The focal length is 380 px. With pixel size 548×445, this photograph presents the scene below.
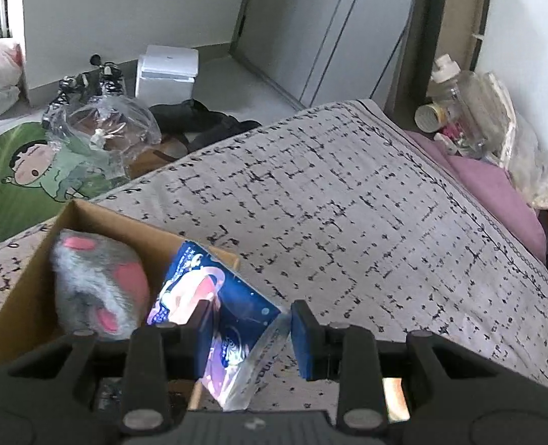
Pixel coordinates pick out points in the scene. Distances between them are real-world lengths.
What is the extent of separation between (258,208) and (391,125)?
0.355m

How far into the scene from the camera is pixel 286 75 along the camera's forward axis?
55.76 inches

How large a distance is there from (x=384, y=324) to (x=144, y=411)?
0.373 m

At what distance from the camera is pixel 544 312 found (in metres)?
0.457

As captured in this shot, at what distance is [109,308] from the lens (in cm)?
25.0

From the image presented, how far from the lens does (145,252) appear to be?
301 millimetres

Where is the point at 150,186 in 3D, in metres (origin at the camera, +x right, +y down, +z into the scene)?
(-0.142, -0.042, 0.416)

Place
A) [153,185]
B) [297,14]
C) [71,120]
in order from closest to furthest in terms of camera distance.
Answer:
[153,185] < [71,120] < [297,14]

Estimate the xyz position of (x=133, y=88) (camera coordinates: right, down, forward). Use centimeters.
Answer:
(-49.6, -47.6, 121.0)

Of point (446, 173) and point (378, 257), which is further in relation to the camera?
point (446, 173)

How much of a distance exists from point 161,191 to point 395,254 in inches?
11.67

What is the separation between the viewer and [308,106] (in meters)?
1.408

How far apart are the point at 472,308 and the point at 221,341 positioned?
1.365 ft

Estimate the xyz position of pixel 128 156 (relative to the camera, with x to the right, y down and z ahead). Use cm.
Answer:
(-40.7, -18.5, 98.6)

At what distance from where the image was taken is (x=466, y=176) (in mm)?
641

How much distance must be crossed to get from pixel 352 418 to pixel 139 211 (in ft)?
1.213

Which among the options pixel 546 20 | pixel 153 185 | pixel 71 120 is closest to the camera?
pixel 153 185

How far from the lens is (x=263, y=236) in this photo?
1.382 feet

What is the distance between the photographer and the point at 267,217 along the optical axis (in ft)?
1.450

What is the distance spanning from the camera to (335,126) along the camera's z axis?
584mm

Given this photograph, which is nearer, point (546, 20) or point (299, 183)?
point (299, 183)

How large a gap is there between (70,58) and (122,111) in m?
0.355

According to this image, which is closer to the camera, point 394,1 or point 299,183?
point 299,183
